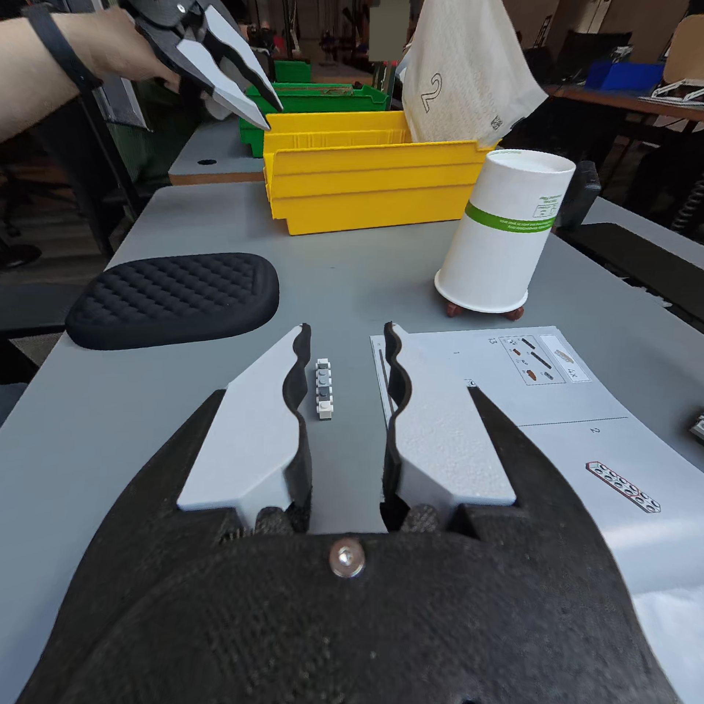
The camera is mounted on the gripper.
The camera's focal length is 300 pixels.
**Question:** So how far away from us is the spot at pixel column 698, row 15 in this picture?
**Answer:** 1198mm.

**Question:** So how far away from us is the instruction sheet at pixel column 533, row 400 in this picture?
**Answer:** 223mm.

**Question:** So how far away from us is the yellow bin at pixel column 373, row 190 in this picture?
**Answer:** 377mm.

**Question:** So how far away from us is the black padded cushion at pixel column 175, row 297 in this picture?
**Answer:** 278mm.

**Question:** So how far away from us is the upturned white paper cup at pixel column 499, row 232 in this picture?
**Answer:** 229mm.

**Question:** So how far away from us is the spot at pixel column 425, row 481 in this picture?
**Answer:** 67mm.

